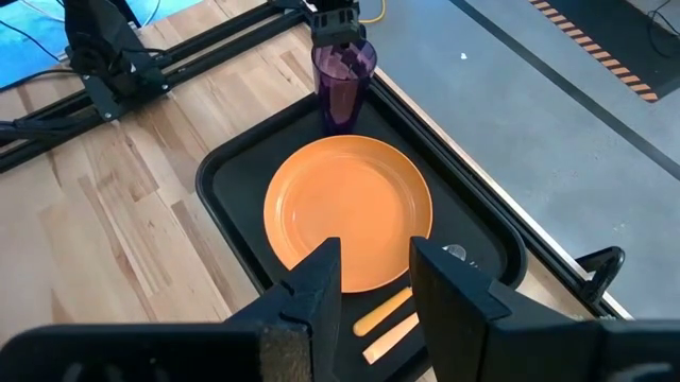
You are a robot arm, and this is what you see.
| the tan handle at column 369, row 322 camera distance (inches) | 18.6 |
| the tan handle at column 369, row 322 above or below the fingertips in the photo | below |
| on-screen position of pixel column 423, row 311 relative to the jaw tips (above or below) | below |
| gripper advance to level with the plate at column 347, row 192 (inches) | 16.6 |
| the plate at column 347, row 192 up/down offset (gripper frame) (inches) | 5.5 down |
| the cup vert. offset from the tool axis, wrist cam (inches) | 2.2 up |
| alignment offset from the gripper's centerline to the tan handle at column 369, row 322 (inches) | 0.8 right / 10.9 down |
